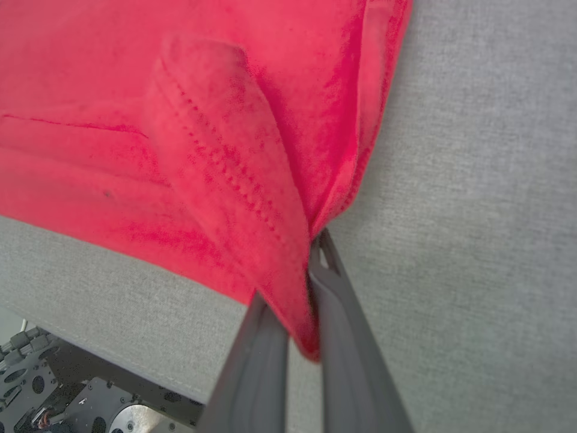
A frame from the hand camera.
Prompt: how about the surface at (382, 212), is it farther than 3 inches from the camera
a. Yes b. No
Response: a

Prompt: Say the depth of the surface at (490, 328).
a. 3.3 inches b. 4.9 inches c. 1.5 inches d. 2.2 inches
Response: b

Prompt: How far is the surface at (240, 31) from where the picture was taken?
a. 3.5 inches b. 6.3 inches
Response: b

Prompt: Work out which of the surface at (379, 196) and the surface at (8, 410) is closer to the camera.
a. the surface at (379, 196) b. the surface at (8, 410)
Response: a

